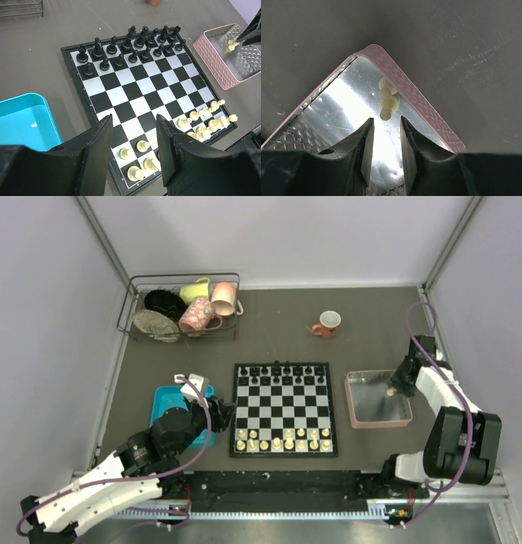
For the fingers to line up with the pink tray @ <424, 106>, the hand should shift 3 cm to the right.
Along the tool axis, the pink tray @ <424, 106> sits beyond the tool tip by 1 cm.
